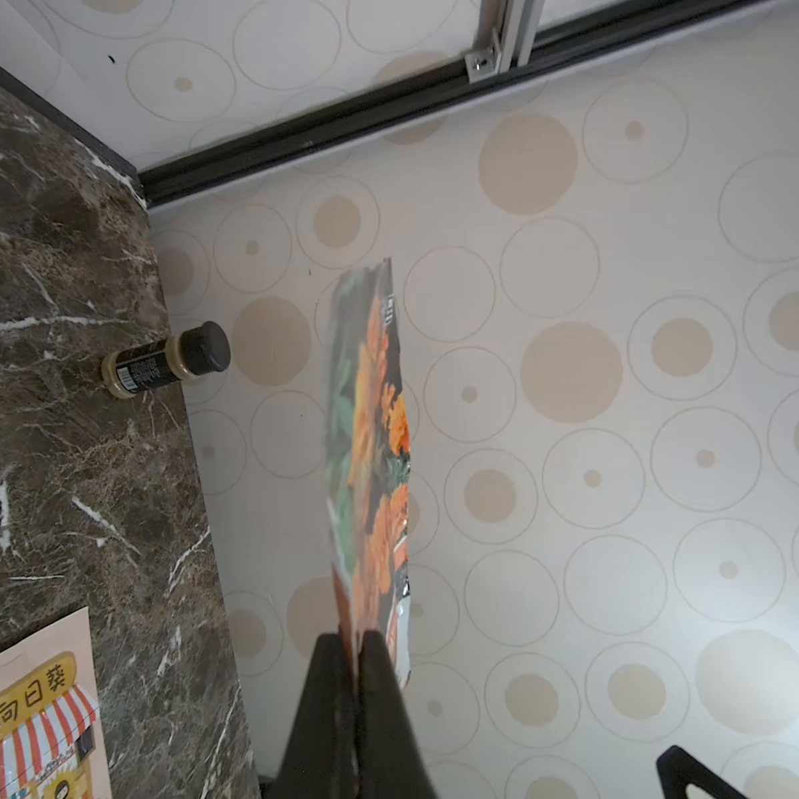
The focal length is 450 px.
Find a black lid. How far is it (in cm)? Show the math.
Position in the image: (203, 342)
Endpoints: (183, 359), (228, 340)
Size in pixels = sqrt((228 - 183)**2 + (359 - 340)**2) = 49 px
Real size ~ 4.0 cm
Depth = focal length * real size / size in pixels = 450 * 4.0 / 49 = 36.7 cm
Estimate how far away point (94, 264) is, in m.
0.41
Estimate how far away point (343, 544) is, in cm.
8.2
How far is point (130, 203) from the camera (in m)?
0.48
